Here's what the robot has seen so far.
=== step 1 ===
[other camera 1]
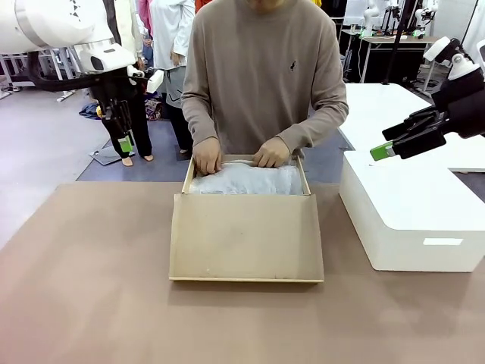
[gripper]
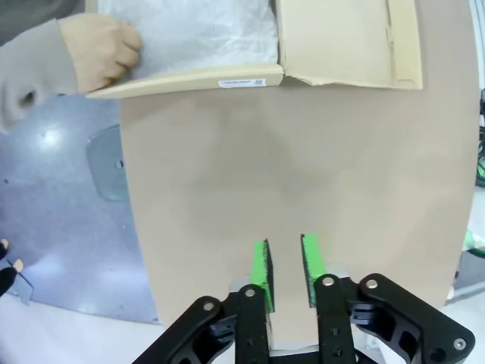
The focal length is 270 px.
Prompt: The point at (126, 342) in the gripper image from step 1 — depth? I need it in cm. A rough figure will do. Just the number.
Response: 170

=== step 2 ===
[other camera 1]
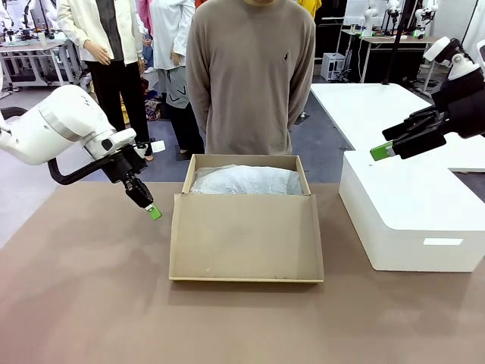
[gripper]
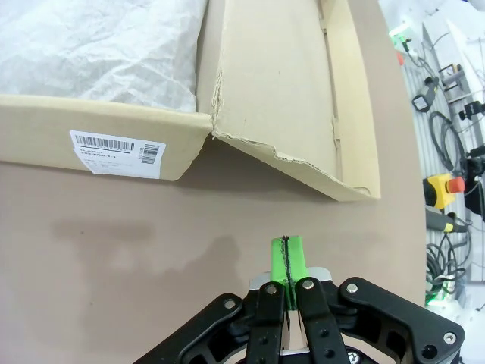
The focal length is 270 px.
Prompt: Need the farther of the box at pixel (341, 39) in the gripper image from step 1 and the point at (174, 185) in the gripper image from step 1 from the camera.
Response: point at (174, 185) in the gripper image from step 1

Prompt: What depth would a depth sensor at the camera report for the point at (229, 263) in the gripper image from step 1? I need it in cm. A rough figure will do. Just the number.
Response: 43

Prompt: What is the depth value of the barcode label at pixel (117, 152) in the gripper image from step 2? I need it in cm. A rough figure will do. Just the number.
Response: 14

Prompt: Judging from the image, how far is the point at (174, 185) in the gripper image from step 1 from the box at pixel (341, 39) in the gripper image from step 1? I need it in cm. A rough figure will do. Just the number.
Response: 30

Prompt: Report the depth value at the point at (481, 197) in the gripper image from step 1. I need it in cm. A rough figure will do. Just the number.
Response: 47

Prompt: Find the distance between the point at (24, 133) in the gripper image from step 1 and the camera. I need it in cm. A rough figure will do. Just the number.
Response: 129

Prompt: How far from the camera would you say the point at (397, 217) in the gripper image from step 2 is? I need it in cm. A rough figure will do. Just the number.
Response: 33

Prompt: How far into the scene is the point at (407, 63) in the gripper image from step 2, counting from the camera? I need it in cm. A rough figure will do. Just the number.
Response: 67

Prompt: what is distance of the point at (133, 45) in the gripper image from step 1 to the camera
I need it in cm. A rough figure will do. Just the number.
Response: 26

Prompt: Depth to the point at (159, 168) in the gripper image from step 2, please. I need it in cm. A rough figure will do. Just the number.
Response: 17

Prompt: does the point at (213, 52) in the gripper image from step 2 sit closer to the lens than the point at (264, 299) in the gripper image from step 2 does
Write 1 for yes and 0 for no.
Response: 0

